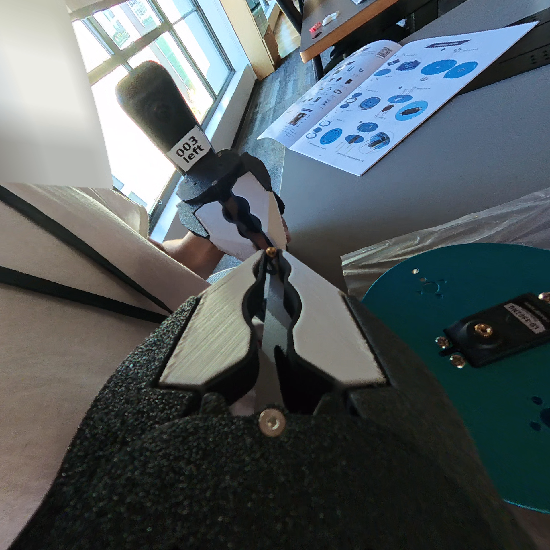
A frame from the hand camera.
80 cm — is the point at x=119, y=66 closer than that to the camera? no
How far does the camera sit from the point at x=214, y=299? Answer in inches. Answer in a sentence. The distance between the lens and the point at x=214, y=299 is 3.7 in.
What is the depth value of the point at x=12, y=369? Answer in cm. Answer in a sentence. In this image, the depth of the point at x=12, y=369 is roughly 15.0 cm.
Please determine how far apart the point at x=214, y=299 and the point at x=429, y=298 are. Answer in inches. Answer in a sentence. As the crow flies, the point at x=214, y=299 to the point at x=429, y=298 is 4.8 in.
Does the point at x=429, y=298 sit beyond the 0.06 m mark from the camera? yes
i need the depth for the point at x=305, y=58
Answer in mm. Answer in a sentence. From the viewpoint of this photo, the point at x=305, y=58 is 798 mm away.
